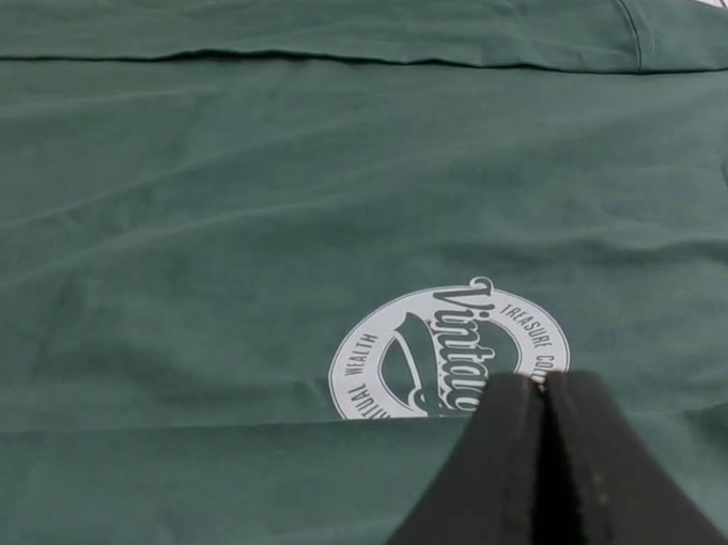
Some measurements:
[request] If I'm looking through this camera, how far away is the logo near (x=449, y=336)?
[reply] about 33.3 cm
